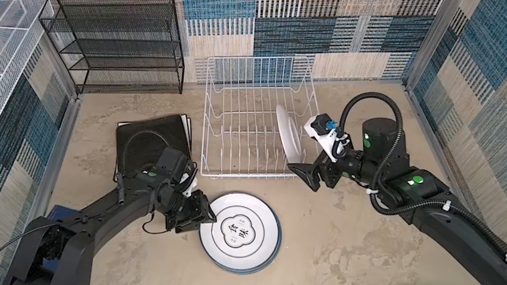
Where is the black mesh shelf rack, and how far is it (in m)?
(96, 35), 1.107 m
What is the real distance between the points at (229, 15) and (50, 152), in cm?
70.8
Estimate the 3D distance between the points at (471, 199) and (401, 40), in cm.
51.7
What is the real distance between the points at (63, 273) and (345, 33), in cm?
100.9
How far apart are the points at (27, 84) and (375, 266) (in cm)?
104.3
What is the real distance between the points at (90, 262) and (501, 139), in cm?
94.6
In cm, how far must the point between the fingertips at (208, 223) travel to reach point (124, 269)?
22.8
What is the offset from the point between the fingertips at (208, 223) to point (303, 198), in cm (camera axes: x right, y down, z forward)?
25.4, -3.9, 9.5
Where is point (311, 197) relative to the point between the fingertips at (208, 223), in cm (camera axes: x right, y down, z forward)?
27.6, -4.3, 9.4
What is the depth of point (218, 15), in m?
1.058
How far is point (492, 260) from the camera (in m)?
0.459
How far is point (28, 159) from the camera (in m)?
0.997
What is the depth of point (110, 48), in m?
1.145
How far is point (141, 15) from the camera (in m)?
1.046
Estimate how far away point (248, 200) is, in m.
0.915
